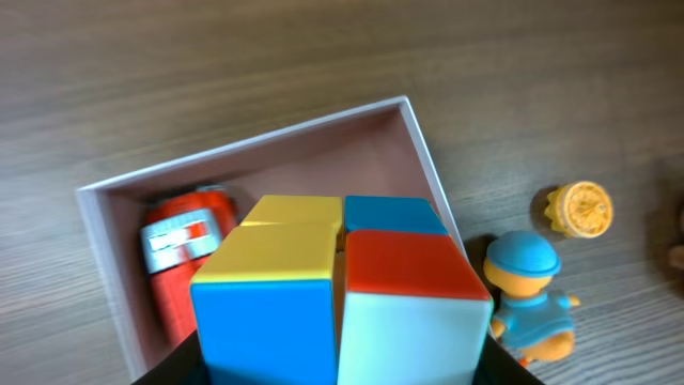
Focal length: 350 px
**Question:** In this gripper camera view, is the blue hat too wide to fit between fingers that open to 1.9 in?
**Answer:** No.

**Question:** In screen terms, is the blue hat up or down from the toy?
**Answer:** Up.

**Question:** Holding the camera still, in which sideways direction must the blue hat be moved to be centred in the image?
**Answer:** Left.

